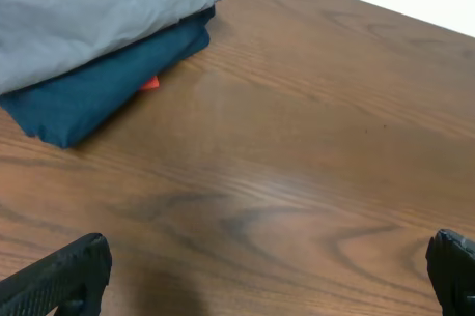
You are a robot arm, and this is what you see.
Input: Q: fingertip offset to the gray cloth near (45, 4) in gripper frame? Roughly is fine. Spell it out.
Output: Left two hundred eight millimetres / up forty-one millimetres / forward two hundred fifty-six millimetres
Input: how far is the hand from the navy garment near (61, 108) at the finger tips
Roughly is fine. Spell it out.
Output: Two hundred eighty-six millimetres
